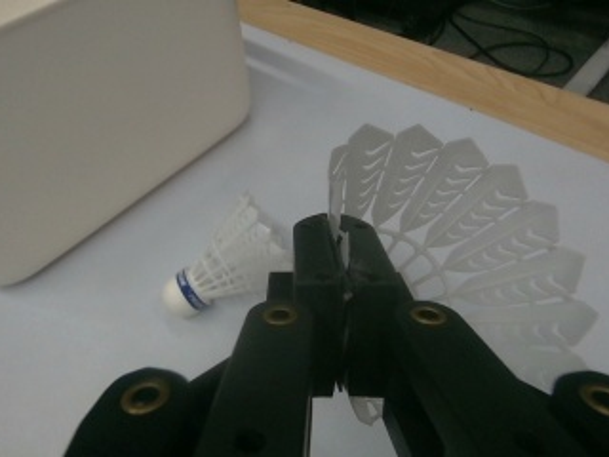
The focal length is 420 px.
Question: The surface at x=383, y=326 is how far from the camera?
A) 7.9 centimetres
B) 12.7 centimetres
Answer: A

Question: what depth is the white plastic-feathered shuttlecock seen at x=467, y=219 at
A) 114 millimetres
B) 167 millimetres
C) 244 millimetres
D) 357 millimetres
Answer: B

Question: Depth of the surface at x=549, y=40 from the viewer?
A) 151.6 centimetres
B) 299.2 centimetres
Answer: A

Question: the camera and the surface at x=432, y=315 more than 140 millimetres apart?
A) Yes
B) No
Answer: B

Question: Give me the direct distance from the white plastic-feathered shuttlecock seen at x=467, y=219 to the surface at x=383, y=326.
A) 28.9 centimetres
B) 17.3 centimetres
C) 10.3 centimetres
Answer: C

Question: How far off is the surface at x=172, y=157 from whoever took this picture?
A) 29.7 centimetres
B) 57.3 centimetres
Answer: A

